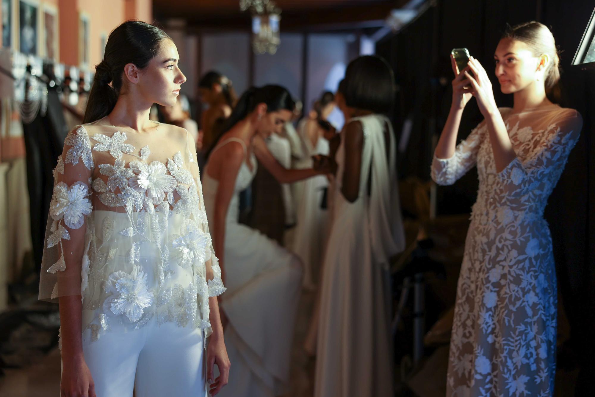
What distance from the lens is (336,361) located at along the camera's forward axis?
2.79 meters

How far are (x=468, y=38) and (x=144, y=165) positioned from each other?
7.80 ft

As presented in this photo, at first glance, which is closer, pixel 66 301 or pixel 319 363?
pixel 66 301

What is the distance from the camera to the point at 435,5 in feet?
15.9

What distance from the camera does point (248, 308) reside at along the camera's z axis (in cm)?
280

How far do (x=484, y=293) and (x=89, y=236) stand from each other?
4.18 feet

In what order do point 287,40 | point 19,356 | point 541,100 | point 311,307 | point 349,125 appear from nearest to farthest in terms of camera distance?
point 541,100 → point 349,125 → point 19,356 → point 311,307 → point 287,40

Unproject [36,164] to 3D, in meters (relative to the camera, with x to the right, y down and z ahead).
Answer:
(-1.73, -0.22, 3.86)

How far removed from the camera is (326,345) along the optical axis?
109 inches

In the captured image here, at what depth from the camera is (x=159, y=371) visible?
1541 mm

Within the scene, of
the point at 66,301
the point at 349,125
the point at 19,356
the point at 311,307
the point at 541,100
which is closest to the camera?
the point at 66,301

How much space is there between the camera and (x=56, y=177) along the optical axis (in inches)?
58.1

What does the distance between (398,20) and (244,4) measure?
205 cm

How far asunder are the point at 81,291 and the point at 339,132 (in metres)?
1.82

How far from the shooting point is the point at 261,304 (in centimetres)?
282

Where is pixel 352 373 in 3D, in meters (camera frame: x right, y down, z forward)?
(0.26, 0.83, 2.78)

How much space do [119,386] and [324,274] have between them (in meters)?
1.49

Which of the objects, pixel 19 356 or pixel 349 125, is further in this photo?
pixel 19 356

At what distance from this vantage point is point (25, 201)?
15.6ft

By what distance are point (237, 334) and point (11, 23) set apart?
2.84 m

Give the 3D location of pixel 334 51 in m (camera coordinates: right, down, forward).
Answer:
(0.77, -3.04, 12.09)

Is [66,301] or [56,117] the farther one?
[56,117]

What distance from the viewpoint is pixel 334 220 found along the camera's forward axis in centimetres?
291
